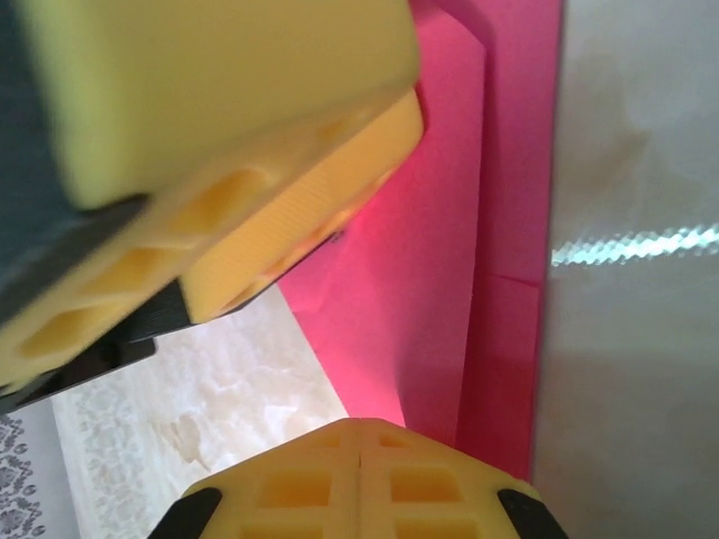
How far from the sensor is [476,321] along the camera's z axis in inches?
3.41

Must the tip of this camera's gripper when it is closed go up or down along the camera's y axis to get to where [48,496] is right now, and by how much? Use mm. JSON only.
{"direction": "down", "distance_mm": 260}

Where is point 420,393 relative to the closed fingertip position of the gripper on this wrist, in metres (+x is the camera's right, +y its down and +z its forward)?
(0.013, -0.008, 0.006)

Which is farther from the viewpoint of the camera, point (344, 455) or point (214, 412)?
point (214, 412)

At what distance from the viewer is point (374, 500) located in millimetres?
60

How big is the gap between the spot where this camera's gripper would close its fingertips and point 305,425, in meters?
0.05

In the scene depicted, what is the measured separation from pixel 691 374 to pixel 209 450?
0.19 metres

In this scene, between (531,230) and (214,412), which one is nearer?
(531,230)

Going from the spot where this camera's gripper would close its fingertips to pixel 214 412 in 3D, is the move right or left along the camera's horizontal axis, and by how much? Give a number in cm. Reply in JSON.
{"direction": "left", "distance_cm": 6.2}

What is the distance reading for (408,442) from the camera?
0.08 m

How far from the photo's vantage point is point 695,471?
0.06 meters

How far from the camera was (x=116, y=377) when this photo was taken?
296mm

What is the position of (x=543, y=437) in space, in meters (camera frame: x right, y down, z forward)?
(0.033, 0.030, 0.080)

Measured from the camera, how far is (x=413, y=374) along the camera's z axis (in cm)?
10.0

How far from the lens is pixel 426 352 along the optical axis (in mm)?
96

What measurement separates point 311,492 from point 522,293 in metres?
0.05

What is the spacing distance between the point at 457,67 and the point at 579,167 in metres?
0.03

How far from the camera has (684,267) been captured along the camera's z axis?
2.39 inches

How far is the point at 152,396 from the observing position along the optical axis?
9.64 inches

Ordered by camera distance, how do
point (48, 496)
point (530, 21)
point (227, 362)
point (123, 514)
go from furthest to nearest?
point (48, 496)
point (123, 514)
point (227, 362)
point (530, 21)

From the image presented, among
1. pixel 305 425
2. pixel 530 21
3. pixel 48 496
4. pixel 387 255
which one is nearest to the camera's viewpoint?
pixel 530 21

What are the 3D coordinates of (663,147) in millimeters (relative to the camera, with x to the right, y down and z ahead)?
(42, -17, 60)

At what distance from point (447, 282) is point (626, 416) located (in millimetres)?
38

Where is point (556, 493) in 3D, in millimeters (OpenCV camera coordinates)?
(36, 40, 80)

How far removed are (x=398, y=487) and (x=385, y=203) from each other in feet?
0.18

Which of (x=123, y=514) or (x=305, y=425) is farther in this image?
(x=123, y=514)
